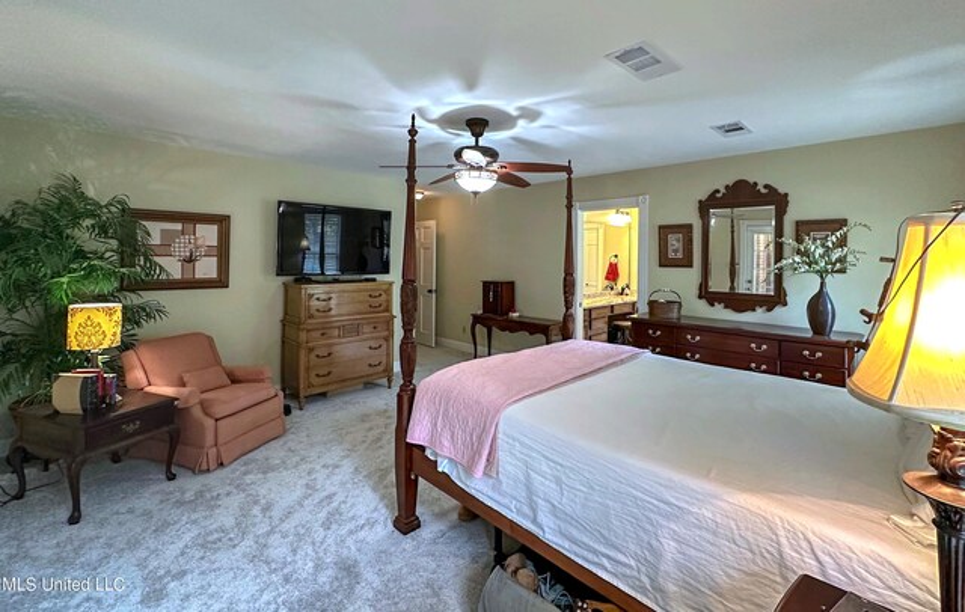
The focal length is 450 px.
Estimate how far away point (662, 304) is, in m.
4.367
